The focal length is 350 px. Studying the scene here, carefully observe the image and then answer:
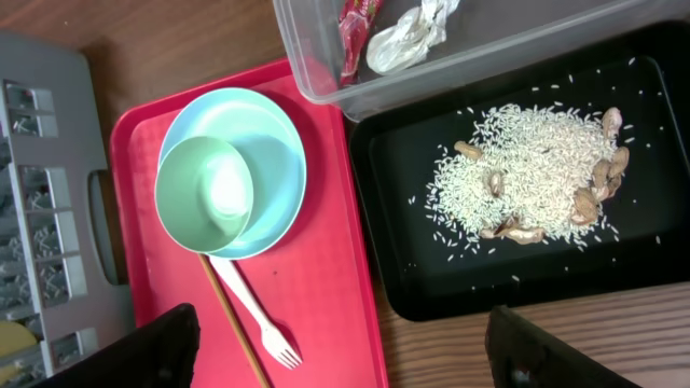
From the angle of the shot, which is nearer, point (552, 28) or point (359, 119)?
point (552, 28)

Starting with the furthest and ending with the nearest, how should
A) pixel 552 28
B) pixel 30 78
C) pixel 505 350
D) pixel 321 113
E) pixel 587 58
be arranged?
pixel 30 78 > pixel 321 113 > pixel 587 58 > pixel 552 28 > pixel 505 350

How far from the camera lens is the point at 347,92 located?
253 millimetres

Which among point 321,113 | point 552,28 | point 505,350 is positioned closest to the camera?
point 505,350

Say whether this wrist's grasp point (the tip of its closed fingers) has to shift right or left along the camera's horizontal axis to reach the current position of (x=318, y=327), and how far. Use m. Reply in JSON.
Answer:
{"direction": "left", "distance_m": 0.024}

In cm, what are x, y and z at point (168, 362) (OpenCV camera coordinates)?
(-4.0, 3.9, 7.9)

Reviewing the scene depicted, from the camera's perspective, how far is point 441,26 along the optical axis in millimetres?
304

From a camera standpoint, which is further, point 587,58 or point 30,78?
point 30,78

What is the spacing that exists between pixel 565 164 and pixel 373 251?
187 mm

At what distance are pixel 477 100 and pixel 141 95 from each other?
394 millimetres

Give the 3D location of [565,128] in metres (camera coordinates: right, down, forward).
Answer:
(0.192, -0.055, 0.297)

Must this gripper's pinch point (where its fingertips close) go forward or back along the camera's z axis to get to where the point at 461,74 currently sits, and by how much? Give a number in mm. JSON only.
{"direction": "forward", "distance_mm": 169}

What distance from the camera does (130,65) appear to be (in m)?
0.439

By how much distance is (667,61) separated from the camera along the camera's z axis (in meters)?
0.272

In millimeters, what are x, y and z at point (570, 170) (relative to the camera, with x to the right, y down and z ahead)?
(194, -19, 294)

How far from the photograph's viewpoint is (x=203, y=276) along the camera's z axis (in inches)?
16.10

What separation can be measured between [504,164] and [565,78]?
88 mm

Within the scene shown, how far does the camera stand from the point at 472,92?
0.301 meters

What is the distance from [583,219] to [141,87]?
50.1cm

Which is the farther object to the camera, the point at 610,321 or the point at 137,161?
the point at 137,161

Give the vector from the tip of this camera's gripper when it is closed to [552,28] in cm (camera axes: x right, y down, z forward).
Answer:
(13.3, -13.9, 12.3)

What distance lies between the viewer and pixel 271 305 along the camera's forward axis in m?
0.385

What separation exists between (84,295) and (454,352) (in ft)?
1.329

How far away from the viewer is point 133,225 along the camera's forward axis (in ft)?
1.418

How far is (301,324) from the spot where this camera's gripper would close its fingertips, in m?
0.303

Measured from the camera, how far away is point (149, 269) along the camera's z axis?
43.2cm

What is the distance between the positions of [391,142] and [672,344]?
0.286 metres
